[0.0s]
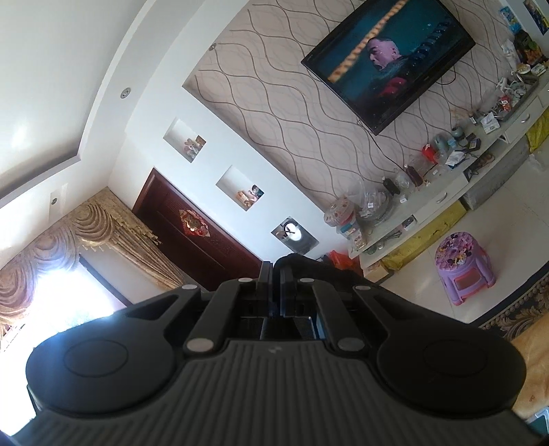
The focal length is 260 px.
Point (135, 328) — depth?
0.06 m.
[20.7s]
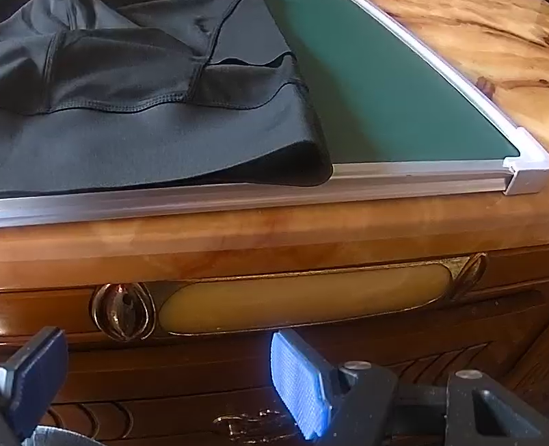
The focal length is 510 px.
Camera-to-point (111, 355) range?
0.29 m.
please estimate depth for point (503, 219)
0.28 m.
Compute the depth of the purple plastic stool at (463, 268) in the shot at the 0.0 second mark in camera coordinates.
0.97 m.
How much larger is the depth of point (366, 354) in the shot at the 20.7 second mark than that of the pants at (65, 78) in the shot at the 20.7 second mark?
0.10 m.
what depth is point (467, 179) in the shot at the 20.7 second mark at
0.27 m.
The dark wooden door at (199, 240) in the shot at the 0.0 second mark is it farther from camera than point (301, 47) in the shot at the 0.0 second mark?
Yes.
